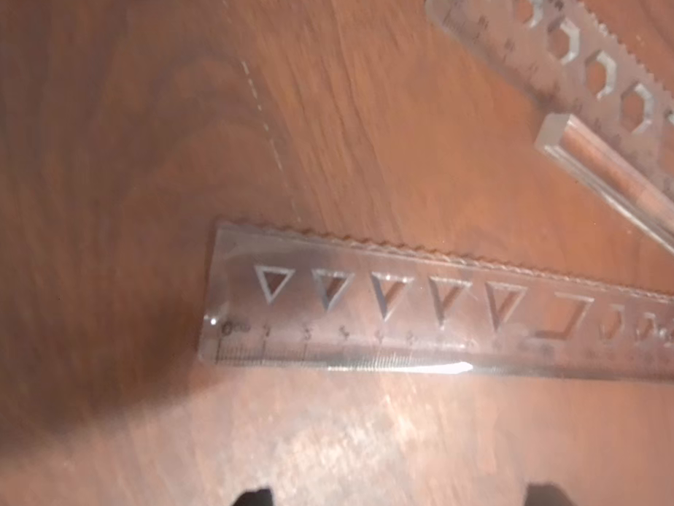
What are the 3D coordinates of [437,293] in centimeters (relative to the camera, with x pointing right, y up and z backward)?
(2.9, -1.1, -13.8)

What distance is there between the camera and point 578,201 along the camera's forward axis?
14.6cm

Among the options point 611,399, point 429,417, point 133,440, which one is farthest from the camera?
point 611,399

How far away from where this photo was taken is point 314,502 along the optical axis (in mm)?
141

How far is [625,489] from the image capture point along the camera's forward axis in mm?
182

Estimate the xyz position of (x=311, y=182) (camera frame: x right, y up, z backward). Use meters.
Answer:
(-0.005, 0.016, -0.121)

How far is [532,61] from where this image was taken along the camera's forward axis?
0.431 ft

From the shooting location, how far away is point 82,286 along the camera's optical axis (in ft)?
0.368

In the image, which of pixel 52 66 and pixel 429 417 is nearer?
pixel 52 66

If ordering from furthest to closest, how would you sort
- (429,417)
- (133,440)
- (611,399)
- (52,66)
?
(611,399) > (429,417) > (133,440) > (52,66)

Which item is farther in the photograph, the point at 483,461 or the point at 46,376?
the point at 483,461

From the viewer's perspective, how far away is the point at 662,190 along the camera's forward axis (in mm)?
157

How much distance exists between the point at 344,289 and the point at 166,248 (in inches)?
1.70

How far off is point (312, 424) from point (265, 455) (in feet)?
0.044

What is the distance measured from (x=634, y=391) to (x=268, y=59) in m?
0.166

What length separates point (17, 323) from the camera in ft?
0.363

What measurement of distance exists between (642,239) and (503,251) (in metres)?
0.059

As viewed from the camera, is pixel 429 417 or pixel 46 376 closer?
pixel 46 376

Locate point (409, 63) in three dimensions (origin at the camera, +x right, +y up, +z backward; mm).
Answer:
(19, 45, -121)

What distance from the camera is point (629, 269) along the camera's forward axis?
0.159 metres

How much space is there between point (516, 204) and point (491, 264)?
1.8 centimetres

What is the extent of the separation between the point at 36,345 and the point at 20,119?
1.68 inches

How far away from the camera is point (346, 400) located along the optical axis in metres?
0.137
